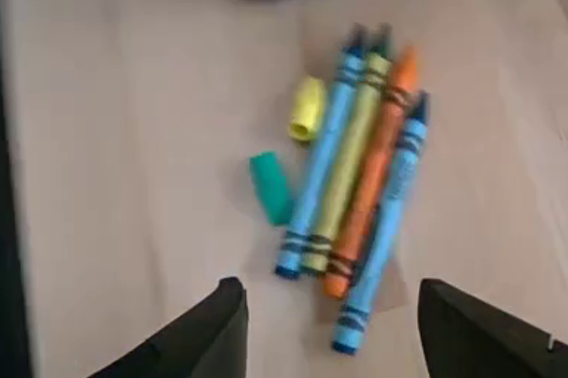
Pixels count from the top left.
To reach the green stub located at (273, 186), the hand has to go left.
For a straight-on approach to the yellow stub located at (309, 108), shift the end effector 6 mm to the left and 33 mm up.
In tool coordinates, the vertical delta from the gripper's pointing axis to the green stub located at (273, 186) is 8 mm up.
